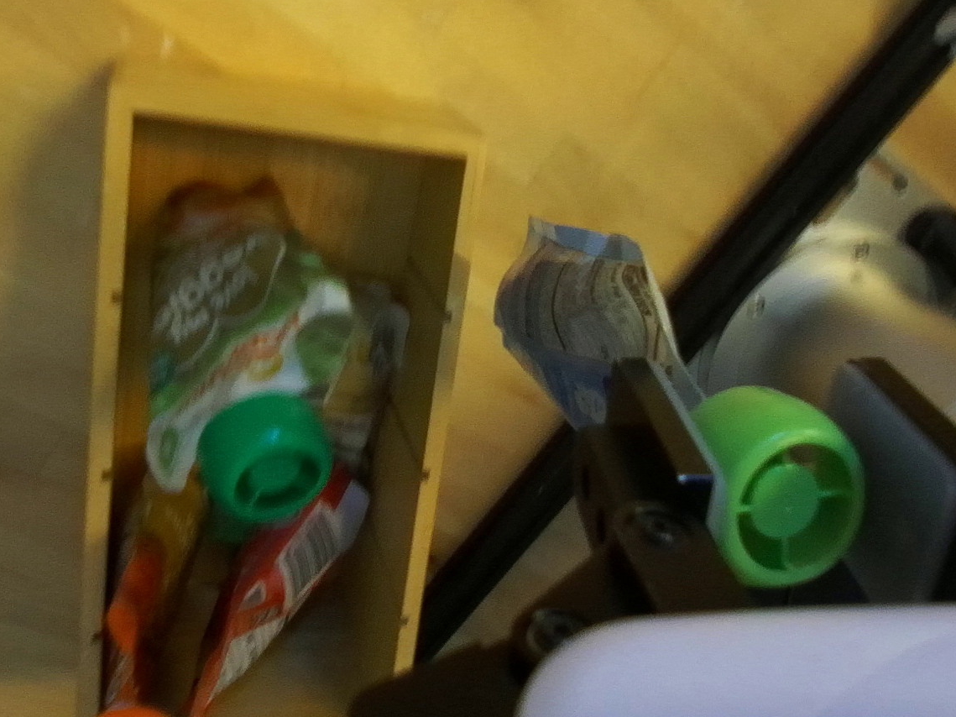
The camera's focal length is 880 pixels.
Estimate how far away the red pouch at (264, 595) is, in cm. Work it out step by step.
Physical size ~ 3.0 cm
Endpoints: (234, 571), (290, 616)
Apparent size = sqrt((290 - 234)**2 + (616 - 571)**2) = 72 px
Distance from the camera = focal length * physical size / apparent size = 880 * 3.0 / 72 = 36.7 cm
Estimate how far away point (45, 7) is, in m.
0.31
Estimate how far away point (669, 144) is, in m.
0.38
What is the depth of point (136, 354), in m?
0.35
